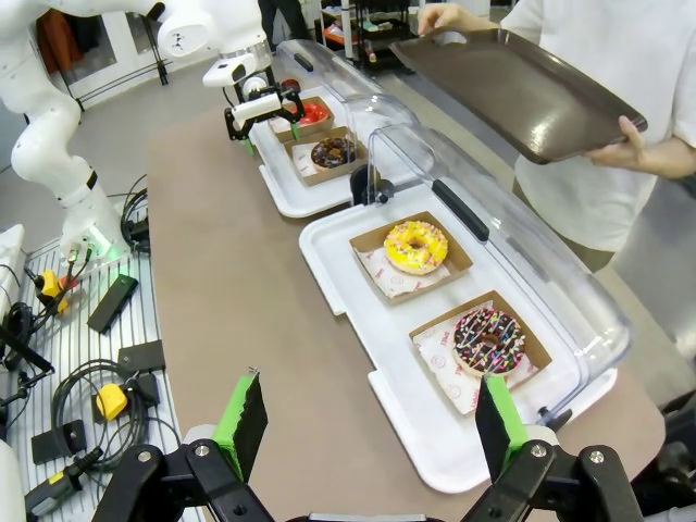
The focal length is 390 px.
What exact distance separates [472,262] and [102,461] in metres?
0.720

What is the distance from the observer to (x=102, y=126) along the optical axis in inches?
106.70

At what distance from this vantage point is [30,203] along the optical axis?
2258mm

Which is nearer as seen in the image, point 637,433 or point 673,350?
point 637,433

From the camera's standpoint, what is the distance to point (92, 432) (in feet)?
1.936

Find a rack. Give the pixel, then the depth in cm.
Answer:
(339, 35), 270.0 cm

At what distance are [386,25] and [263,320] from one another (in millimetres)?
2817

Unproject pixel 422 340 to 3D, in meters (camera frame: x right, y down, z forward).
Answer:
(0.090, 0.093, 0.506)

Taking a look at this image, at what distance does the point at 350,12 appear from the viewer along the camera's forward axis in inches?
99.11

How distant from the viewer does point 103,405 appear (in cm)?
60.8

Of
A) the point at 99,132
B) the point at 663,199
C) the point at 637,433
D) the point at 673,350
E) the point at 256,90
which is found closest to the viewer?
the point at 637,433

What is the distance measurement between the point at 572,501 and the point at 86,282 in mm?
1019

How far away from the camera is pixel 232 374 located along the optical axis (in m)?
0.503

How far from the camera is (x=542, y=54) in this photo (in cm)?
55.5

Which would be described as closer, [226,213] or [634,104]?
[634,104]

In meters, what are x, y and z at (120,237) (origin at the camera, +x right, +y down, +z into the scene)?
(-0.569, -0.078, 0.846)

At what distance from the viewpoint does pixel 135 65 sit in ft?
9.892

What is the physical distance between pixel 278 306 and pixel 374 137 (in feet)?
0.902
